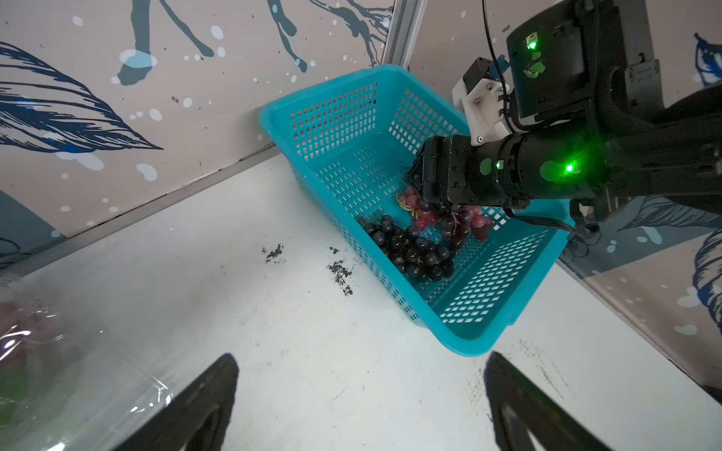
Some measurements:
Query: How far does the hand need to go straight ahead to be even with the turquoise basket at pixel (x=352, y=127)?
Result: approximately 0.394 metres
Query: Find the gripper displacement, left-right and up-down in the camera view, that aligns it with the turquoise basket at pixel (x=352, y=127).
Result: 0.013 metres to the left / 0.025 metres up
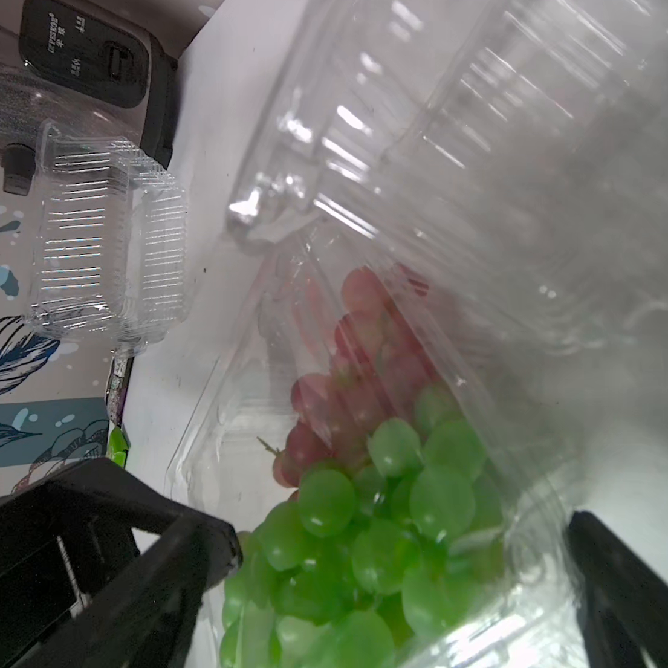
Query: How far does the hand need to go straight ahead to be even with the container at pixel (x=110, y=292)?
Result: approximately 0.237 metres
